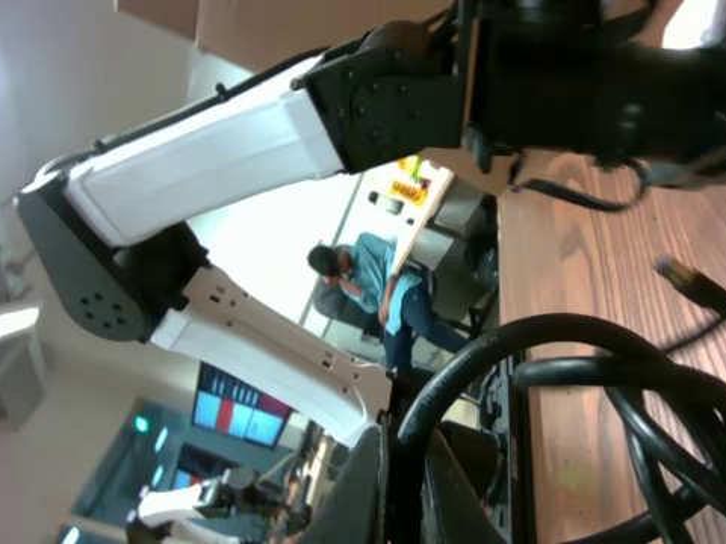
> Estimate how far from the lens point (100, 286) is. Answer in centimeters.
Roughly 34.7 centimeters.
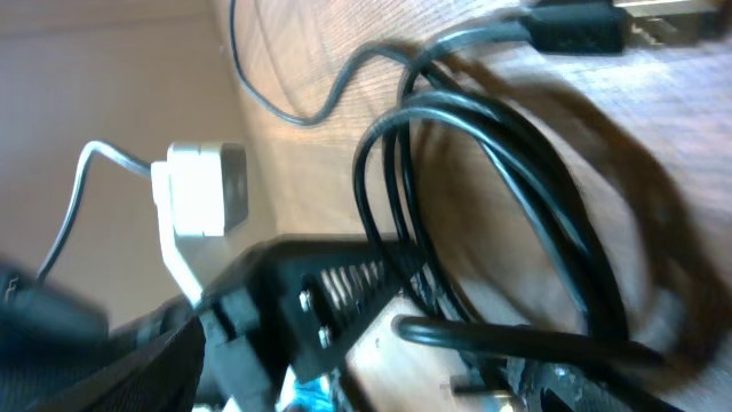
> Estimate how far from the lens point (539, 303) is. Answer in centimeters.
Roughly 12.6 centimeters.
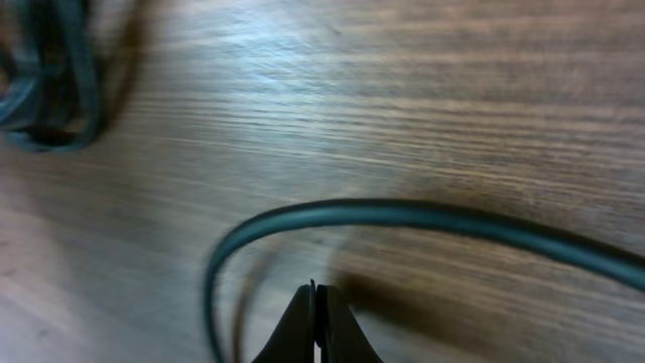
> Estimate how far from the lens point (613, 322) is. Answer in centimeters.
Roughly 7.2 centimeters.
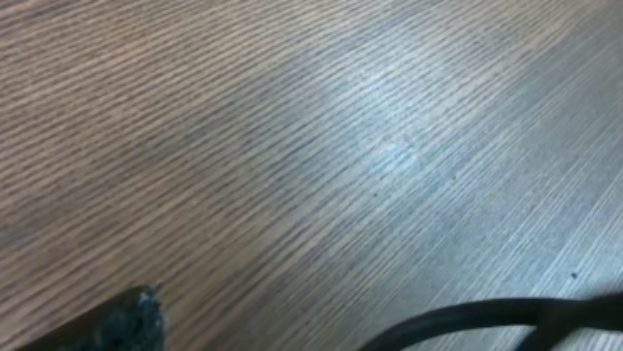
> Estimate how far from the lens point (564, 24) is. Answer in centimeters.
Roughly 29.6 centimeters.
